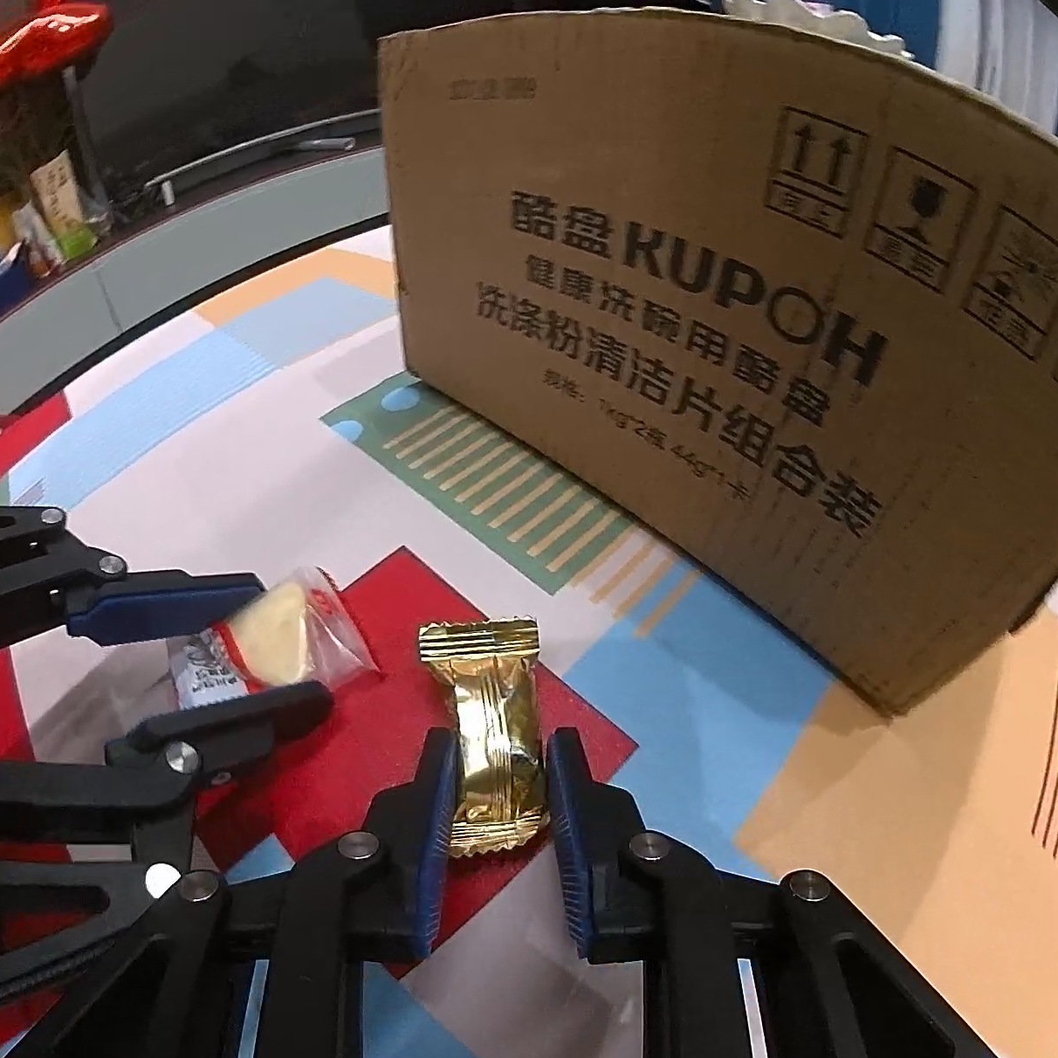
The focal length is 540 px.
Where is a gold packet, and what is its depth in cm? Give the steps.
Location: (485, 661)
Opposite edges: (477, 622), (491, 851)
Span in the image = sqrt((491 - 477)^2 + (851 - 622)^2) = 229 px
Physical span: about 5.6 cm
Distance = focal length * physical span / span in the image = 540 * 5.6 / 229 = 13.2 cm
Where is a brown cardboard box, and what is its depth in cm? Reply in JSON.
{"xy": [869, 341], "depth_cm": 7.9}
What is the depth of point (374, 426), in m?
0.212
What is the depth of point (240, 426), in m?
0.219
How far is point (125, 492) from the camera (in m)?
0.200
